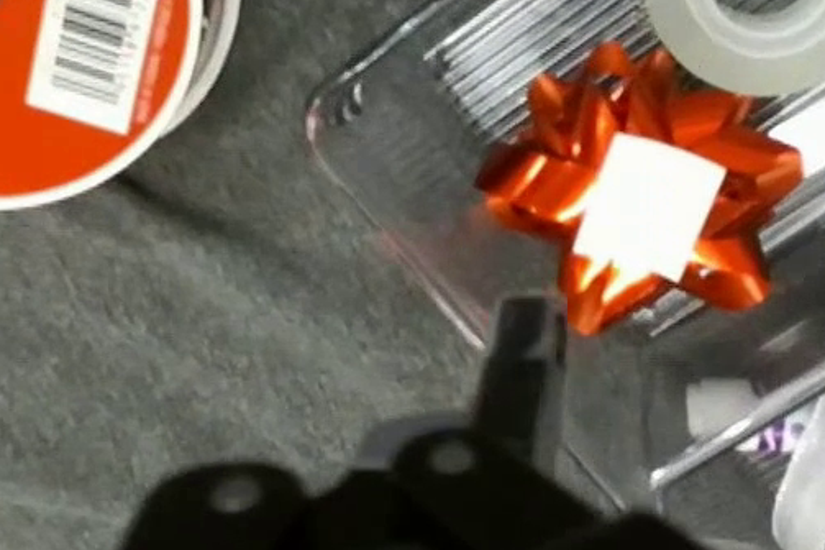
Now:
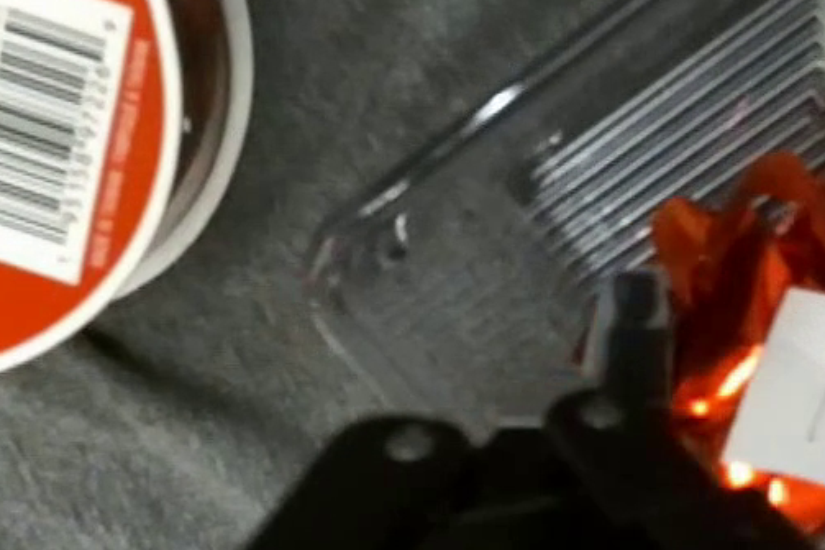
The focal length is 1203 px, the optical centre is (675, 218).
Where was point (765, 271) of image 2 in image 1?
[602, 124]
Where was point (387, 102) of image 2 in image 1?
[340, 6]
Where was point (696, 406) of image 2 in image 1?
[556, 215]
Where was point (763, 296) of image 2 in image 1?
[600, 140]
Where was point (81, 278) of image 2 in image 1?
[129, 129]
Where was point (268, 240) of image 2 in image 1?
[252, 105]
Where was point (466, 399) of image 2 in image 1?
[399, 220]
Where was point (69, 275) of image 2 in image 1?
[120, 127]
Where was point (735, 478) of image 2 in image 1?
[585, 260]
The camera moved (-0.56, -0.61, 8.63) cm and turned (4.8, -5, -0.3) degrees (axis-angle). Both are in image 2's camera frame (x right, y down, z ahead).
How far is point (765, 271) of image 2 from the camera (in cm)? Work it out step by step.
Match in image 1: (602, 124)
Lens distortion: small
With the camera's turn undone = (602, 124) rotated by (-4.8, 5, 0.3) degrees = (707, 225)
Parallax in x = 707 - 765 = -58 px
Pixels from centre = 707 - 675 = 32 px
Depth = (focal length * move right - pixels from centre * move ahead) / parallax = (1203 * (-0.56) - 32 * 8.63) / (-58) = (-673.68 - 276.16) / (-58) = -949.84 / (-58) = 16.4 cm
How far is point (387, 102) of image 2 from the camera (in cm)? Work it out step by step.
Match in image 1: (340, 6)
Lens distortion: small
With the camera's turn undone = (340, 6) rotated by (-4.8, 5, 0.3) degrees = (455, 110)
Parallax in x = 455 - 387 = 68 px
Pixels from centre = 455 - 675 = -220 px
Depth = (focal length * move right - pixels from centre * move ahead) / parallax = (1203 * (-0.56) - (-220) * 8.63) / 68 = (-673.68 - (-1898.6)) / 68 = 1224.92 / 68 = 18.0 cm
